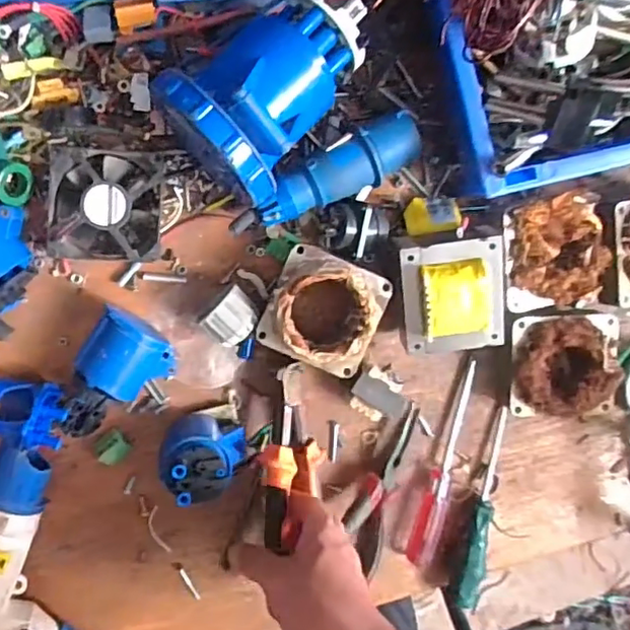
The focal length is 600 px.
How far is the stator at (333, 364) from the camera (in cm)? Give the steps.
Edges: (341, 258), (295, 359)
Real size ≈ 8.4 cm
Apparent size = sqrt((341 - 295)^2 + (359 - 258)^2) = 111 px
Distance from the camera = focal length * real size / apparent size = 600 * 8.4 / 111 = 45.4 cm
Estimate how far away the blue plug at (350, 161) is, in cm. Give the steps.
Edges: (261, 220), (417, 125)
Real size ≈ 13.8 cm
Apparent size = sqrt((417 - 261)^2 + (220 - 125)^2) = 183 px
Distance from the camera = focal length * real size / apparent size = 600 * 13.8 / 183 = 45.2 cm
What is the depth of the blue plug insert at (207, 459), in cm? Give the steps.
Edges: (201, 412), (201, 502)
Real size ≈ 6.8 cm
Apparent size = 502 - 412 = 90 px
Distance from the camera = focal length * real size / apparent size = 600 * 6.8 / 90 = 45.3 cm
